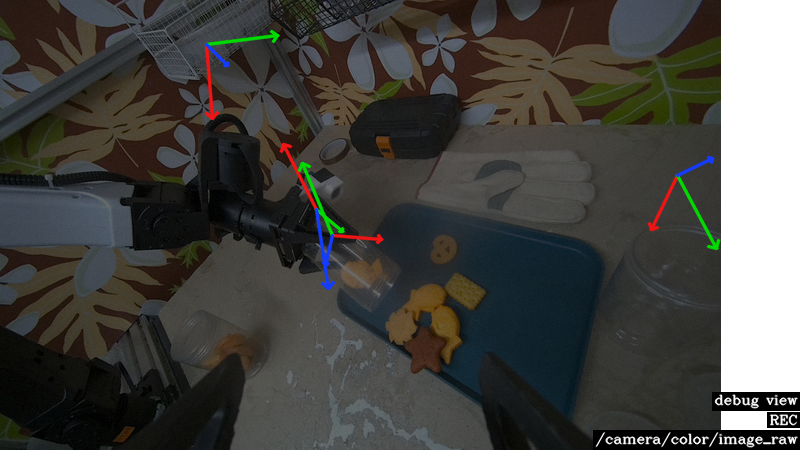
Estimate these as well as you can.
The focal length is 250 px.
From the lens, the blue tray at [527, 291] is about 31.5 centimeters away.
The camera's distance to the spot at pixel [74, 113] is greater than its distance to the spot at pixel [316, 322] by 7.2 centimeters.
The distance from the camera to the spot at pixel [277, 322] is 45.5 centimeters.
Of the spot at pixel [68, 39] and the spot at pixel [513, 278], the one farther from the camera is the spot at pixel [68, 39].
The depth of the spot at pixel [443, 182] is 47.2 centimeters.
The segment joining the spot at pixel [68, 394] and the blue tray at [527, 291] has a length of 58.6 centimeters.
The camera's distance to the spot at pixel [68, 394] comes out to 31.7 centimeters.
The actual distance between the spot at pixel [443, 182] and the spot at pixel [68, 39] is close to 73.7 centimeters.
